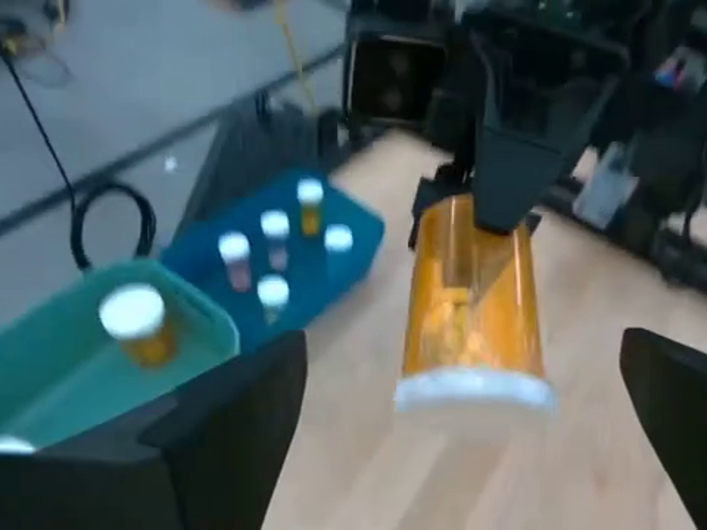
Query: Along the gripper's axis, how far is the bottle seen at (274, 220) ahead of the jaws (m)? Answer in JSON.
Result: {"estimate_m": 0.357}
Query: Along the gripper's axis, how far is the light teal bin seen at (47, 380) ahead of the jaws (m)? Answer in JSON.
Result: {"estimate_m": 0.230}
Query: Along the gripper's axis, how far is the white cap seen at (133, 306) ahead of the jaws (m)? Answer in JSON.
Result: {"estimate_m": 0.248}
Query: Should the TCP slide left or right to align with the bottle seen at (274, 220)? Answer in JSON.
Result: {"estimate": "left"}
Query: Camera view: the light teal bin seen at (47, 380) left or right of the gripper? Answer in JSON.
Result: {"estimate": "left"}
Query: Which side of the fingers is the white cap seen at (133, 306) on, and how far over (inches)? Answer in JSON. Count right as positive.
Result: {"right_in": -9.6}
